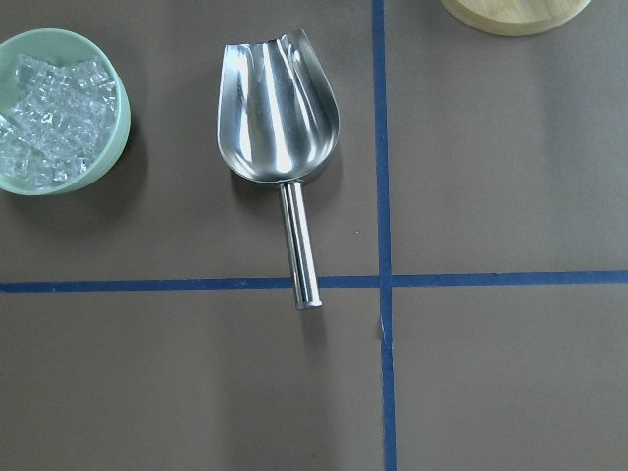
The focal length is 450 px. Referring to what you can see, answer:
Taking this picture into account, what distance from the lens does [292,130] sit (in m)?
0.36

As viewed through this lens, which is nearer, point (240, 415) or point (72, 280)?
point (240, 415)

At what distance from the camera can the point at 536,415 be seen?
349 mm

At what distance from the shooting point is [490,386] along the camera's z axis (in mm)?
355

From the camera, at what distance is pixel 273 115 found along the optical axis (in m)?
0.37

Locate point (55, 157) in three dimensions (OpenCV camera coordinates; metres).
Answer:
(-0.209, -0.062, 0.364)

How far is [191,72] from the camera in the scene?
404 millimetres

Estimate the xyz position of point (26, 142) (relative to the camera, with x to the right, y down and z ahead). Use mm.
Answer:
(-239, -75, 374)

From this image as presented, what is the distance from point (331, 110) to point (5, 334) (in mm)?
341

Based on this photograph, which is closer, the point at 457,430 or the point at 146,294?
the point at 457,430

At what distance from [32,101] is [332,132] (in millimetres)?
252

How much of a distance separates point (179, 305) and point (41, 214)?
0.15 meters

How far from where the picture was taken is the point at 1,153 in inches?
14.68

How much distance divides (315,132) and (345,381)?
20.0 centimetres

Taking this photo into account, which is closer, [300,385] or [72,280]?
[300,385]

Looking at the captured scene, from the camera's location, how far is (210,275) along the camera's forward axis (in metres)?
0.38

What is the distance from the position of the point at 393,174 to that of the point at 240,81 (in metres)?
0.15

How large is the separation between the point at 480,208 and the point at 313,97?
16.2 cm

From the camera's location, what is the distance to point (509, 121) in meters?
0.37

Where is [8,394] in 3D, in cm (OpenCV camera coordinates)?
(-26.5, 13.9, 39.0)

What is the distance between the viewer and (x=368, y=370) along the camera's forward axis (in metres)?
0.36
